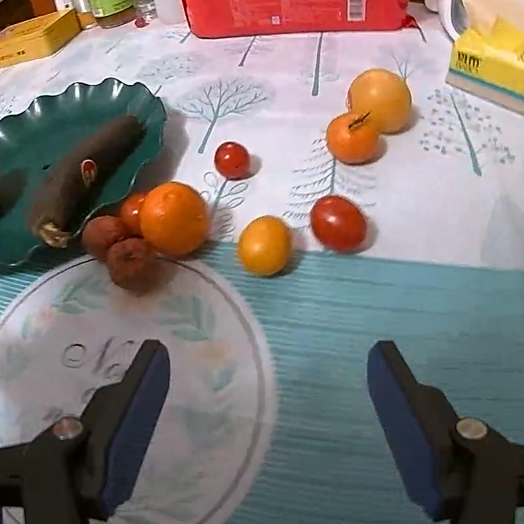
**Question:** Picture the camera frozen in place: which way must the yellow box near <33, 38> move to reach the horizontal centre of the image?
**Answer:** right

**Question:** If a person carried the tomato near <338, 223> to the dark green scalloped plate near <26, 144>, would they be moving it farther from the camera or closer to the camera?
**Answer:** farther

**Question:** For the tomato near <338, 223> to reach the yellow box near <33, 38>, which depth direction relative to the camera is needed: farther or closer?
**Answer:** farther

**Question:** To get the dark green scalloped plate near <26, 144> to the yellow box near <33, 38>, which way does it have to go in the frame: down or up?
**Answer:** up

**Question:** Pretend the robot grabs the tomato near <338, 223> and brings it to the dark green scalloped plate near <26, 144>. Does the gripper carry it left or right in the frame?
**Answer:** left

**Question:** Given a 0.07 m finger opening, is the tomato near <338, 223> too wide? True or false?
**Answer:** false

